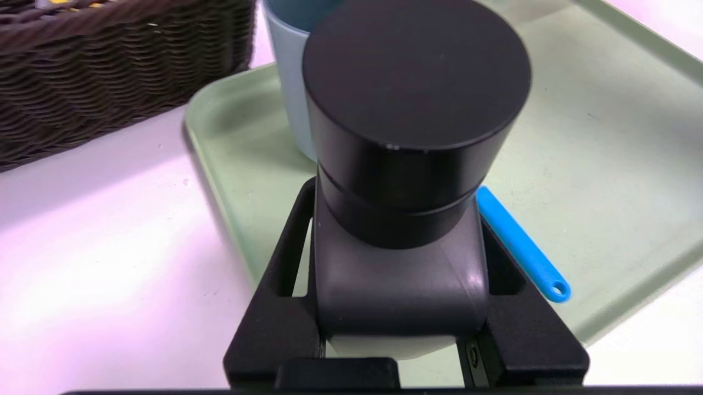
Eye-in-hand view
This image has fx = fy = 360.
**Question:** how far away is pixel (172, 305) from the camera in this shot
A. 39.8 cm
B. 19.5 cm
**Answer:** B.

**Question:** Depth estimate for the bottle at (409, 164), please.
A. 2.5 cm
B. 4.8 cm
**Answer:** B.

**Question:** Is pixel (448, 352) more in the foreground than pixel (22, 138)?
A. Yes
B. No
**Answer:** A.

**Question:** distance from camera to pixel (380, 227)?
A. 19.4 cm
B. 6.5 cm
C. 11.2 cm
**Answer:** B.

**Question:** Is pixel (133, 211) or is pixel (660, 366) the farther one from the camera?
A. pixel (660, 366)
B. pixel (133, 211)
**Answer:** B.

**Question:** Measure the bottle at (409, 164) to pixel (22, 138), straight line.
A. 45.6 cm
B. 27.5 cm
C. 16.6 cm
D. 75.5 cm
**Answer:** B.

